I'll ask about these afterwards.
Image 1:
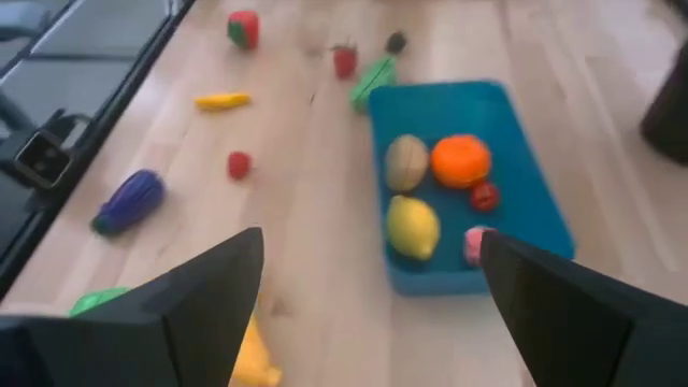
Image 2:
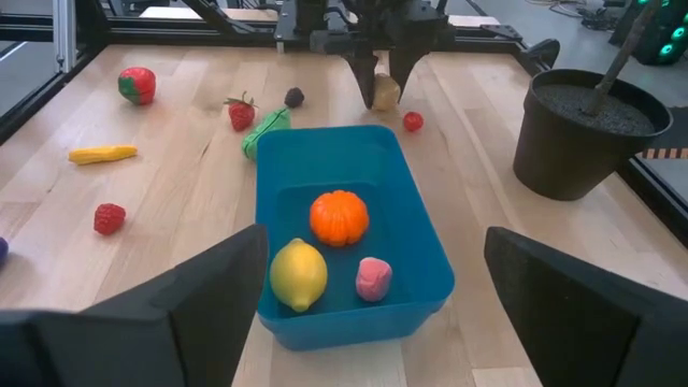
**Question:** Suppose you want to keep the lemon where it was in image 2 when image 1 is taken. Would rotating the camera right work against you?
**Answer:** no

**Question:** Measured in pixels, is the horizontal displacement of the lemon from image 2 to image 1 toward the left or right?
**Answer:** right

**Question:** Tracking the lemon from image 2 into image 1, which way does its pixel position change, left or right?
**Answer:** right

